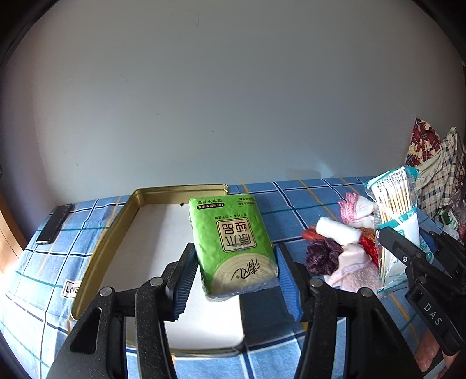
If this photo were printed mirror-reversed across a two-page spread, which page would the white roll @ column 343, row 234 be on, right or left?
left

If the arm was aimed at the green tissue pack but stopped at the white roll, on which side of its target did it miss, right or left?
right

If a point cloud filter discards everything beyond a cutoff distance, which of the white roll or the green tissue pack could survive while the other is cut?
the green tissue pack

